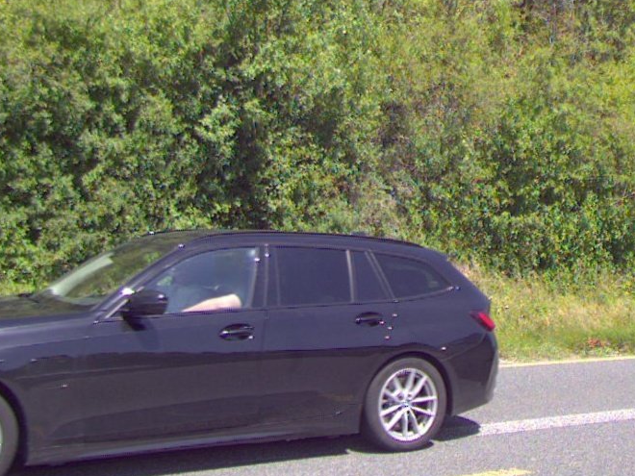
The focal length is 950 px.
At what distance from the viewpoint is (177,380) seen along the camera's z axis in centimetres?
566

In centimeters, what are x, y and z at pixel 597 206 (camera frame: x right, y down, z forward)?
(492, -53, 1630)

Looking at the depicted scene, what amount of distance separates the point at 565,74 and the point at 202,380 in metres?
14.2

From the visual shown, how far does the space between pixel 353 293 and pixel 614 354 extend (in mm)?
5007

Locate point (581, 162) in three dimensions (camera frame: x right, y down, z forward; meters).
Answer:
(4.56, -1.25, 16.06)

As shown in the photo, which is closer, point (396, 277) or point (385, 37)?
point (396, 277)

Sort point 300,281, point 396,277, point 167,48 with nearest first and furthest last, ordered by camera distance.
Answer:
point 396,277 → point 300,281 → point 167,48

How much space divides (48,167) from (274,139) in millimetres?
3221

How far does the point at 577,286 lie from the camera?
1545 centimetres

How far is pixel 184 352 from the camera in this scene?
5.77 meters

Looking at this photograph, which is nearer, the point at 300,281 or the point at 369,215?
the point at 300,281

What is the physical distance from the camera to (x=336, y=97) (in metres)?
14.0

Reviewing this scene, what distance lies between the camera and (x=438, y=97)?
646 inches

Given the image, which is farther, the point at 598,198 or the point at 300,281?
the point at 598,198

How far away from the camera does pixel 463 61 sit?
1507cm

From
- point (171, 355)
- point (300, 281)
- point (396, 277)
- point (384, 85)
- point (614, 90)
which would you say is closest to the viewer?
point (171, 355)

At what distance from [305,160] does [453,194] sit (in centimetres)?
287

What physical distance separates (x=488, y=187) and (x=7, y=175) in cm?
759

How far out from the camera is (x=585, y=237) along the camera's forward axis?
53.8ft

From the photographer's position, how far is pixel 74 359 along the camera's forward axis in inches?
223

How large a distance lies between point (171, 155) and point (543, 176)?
625cm

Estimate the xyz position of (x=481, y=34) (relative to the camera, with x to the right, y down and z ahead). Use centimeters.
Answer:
(335, -398, 1909)

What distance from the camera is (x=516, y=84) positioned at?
16102 millimetres
